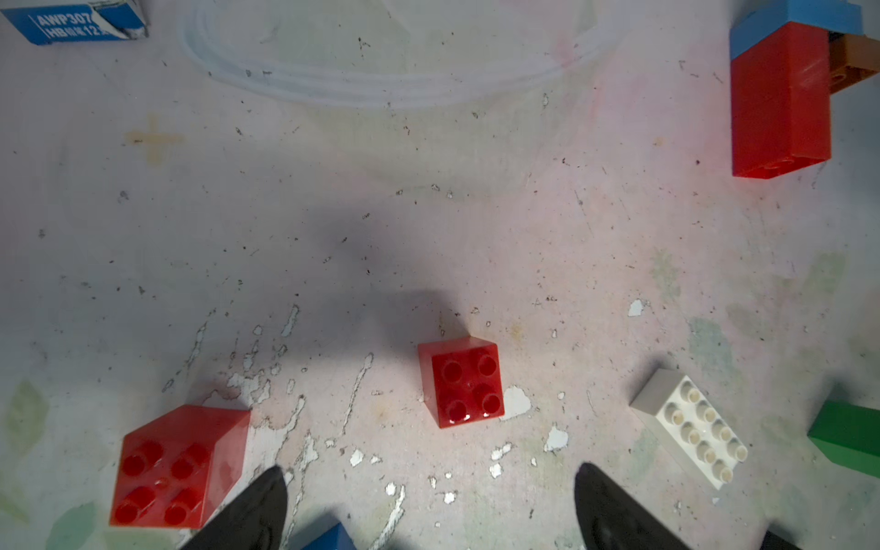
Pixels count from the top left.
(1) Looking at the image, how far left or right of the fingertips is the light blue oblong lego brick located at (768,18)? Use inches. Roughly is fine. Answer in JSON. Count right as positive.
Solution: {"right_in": 8}
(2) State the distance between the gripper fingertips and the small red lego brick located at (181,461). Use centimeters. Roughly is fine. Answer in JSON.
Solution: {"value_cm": 10}
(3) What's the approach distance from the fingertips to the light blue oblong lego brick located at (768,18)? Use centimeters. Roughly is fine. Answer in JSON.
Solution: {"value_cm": 19}
